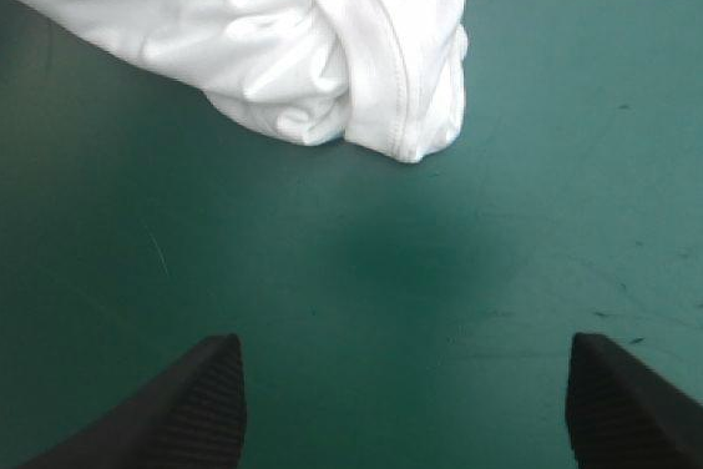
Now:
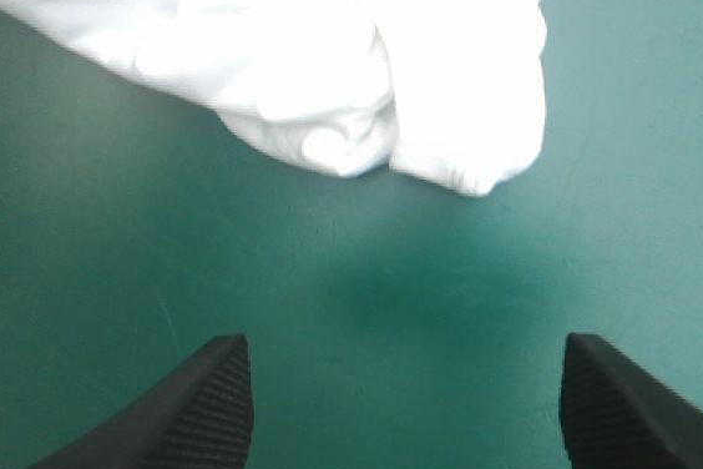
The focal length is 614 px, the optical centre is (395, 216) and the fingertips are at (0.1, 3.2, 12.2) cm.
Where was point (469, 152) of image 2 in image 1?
[405, 129]
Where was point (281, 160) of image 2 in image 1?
[257, 132]
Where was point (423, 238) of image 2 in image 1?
[369, 195]
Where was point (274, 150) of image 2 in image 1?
[252, 124]
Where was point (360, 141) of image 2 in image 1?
[322, 119]
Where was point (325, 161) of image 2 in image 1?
[294, 133]
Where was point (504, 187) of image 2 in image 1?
[432, 157]
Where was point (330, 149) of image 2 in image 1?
[298, 124]
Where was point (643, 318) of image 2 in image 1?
[534, 258]
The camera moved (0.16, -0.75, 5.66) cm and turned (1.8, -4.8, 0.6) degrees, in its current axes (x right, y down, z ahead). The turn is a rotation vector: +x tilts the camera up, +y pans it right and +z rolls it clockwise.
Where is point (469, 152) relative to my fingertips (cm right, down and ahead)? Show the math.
Same point in image 1: (405, 129)
Lens distortion: small
With the camera's turn undone = (405, 129) rotated by (-1.8, 4.8, -0.6) degrees = (456, 148)
Parallax in x = 456 - 469 = -13 px
Pixels from centre = 456 - 395 = 61 px
Depth = (focal length * move right - pixels from centre * move ahead) / parallax = (614 * 0.16 - 61 * 5.66) / (-13) = (98.24 - 345.26) / (-13) = -247.02 / (-13) = 19.0 cm
Right of the camera = (x - centre x) * depth / focal length = (469 - 395) * 19.0 / 614 = 2.3 cm
Down from the camera = (y - centre y) * depth / focal length = (152 - 216) * 19.0 / 614 = -2.0 cm
From the fingertips = (right, down, depth) - fingertips = (2.3, -2.0, 19.0) - (0.1, 3.2, 12.2) = (2.2, -5.2, 6.8) cm
Is that point where the fingertips would close? no
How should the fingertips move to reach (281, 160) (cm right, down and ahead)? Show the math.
Same point in image 1: (257, 132)
Lens distortion: small
With the camera's turn undone = (257, 132) rotated by (-1.8, 4.8, -0.6) degrees = (310, 154)
Parallax in x = 310 - 281 = 29 px
Pixels from centre = 310 - 395 = -85 px
Depth = (focal length * move right - pixels from centre * move ahead) / parallax = (614 * 0.16 - (-85) * 5.66) / 29 = (98.24 - (-481.1)) / 29 = 579.34 / 29 = 20.0 cm
Right of the camera = (x - centre x) * depth / focal length = (281 - 395) * 20.0 / 614 = -3.7 cm
Down from the camera = (y - centre y) * depth / focal length = (160 - 216) * 20.0 / 614 = -1.8 cm
From the fingertips = (right, down, depth) - fingertips = (-3.7, -1.8, 20.0) - (0.1, 3.2, 12.2) = (-3.8, -5.0, 7.8) cm
Is that point where the fingertips would close? no
